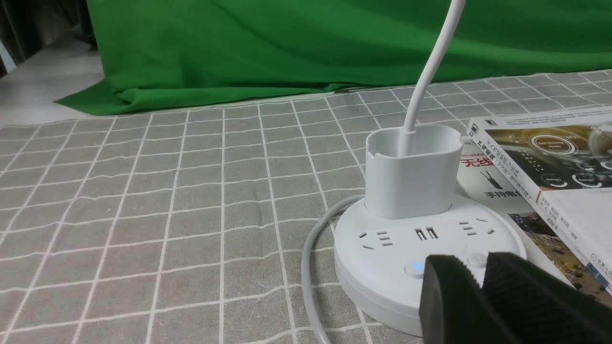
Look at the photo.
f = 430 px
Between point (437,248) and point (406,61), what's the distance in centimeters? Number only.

40.2

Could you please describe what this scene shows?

A white device with a round base and an upright cup-shaped holder stands on a table covered with a grey-brown cloth patterned with pale grid lines. A green cloth hangs behind the table, and a box with printed pictures lies at the right. Dark gripper fingers reach in from the bottom edge, and a grey cable runs beside the device's base.

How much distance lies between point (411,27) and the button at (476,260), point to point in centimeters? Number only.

42.6

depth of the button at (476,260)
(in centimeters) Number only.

29.0

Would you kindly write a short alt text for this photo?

A white round-based device with power sockets sits on a checked tablecloth in front of a green cloth.

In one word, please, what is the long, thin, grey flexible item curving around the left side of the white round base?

Cable

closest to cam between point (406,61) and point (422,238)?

point (422,238)

